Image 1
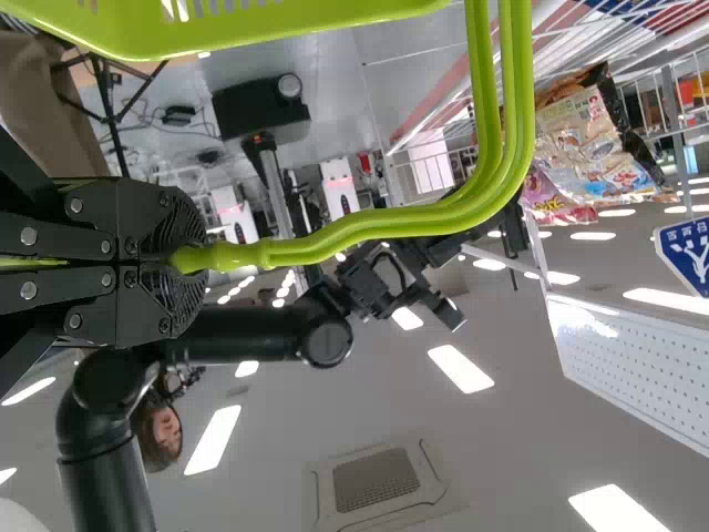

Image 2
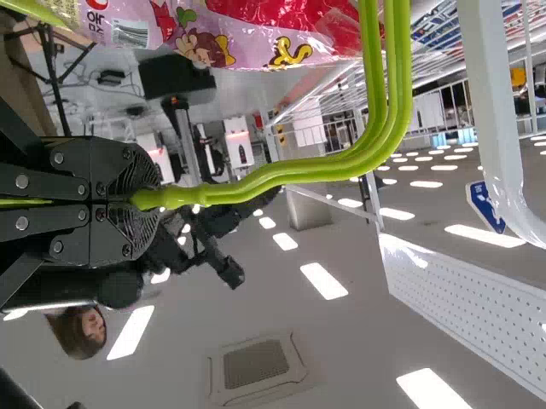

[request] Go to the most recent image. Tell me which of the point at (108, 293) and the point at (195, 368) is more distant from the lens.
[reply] The point at (195, 368) is deeper.
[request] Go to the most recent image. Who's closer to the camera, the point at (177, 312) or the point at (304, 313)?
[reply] Going with the point at (304, 313).
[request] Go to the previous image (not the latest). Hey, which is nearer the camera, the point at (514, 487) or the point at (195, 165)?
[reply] The point at (514, 487) is closer.
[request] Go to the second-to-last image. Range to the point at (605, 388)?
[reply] Roughly 0.76 meters from the viewpoint.
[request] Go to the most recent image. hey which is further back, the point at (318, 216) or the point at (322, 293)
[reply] The point at (318, 216) is the farther one.
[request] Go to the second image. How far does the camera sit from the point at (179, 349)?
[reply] The depth is 3.37 meters.
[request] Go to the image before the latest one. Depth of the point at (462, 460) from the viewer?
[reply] Approximately 2.81 meters.
